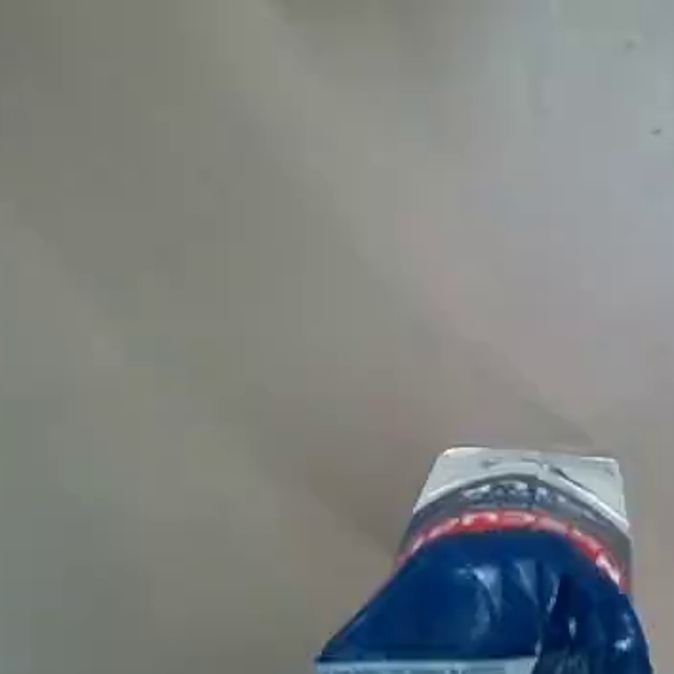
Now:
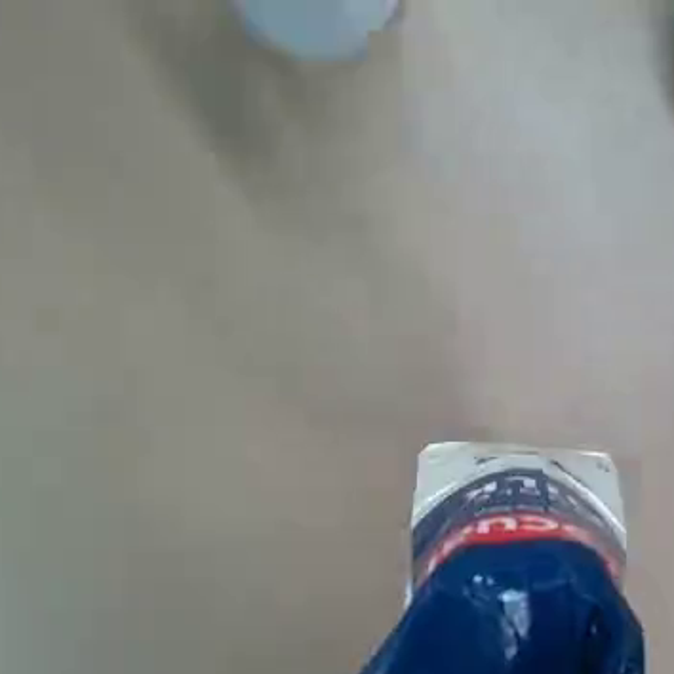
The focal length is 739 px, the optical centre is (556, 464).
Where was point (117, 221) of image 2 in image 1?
[123, 43]
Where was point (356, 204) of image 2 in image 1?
[438, 42]
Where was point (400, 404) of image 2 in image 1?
[476, 306]
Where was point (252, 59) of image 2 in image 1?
out of view
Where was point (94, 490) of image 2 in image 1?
[73, 396]
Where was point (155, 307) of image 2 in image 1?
[167, 161]
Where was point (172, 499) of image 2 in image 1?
[173, 413]
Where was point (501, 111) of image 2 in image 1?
out of view
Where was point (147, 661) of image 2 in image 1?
[129, 621]
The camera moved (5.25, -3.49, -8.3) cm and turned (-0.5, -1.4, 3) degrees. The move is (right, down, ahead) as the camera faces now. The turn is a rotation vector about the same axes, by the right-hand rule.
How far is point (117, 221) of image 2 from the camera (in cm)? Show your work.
Same point in image 1: (123, 43)
Lens distortion: small
With the camera's turn undone = (123, 43) rotated by (0.5, 1.4, -3) degrees = (124, 63)
Parallax in y = 63 - 221 = -158 px
Pixels from centre = 63 - 464 = -401 px
Depth = (focal length * move down - pixels from centre * move ahead) / parallax = (739 * (-3.49) - (-401) * (-8.3)) / (-158) = (-2579.11 - 3328.3) / (-158) = -5907.41 / (-158) = 37.4 cm
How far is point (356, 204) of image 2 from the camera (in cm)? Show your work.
Same point in image 1: (438, 42)
Lens distortion: small
With the camera's turn undone = (438, 42) rotated by (0.5, 1.4, -3) degrees = (434, 41)
Parallax in y = 41 - 204 = -163 px
Pixels from centre = 41 - 464 = -423 px
Depth = (focal length * move down - pixels from centre * move ahead) / parallax = (739 * (-3.49) - (-423) * (-8.3)) / (-163) = (-2579.11 - 3510.9) / (-163) = -6090.01 / (-163) = 37.4 cm
